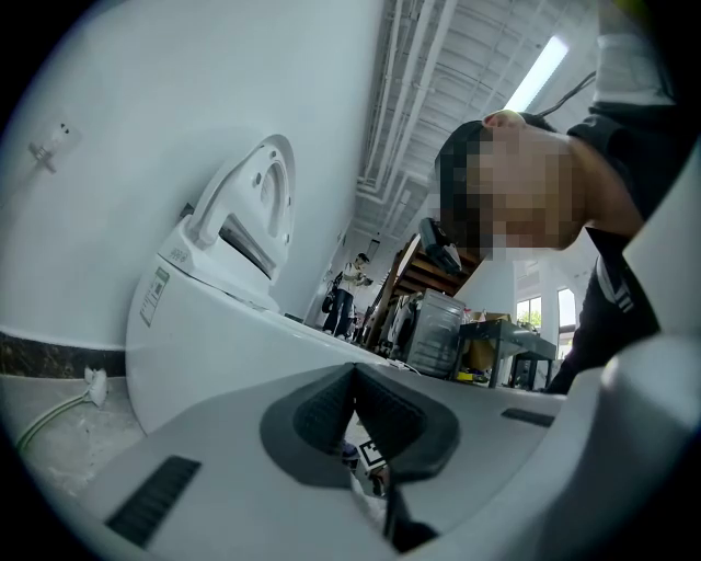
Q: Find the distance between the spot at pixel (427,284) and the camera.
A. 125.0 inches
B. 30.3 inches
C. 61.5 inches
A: A
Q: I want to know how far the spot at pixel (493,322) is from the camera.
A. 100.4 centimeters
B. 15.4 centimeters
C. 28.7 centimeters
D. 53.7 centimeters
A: A
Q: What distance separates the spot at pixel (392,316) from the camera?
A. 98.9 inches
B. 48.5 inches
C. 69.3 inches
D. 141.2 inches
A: A
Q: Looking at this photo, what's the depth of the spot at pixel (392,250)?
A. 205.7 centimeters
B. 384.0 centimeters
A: B
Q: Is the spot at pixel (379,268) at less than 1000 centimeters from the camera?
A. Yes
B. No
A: A
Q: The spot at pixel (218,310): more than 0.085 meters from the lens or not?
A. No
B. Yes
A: B
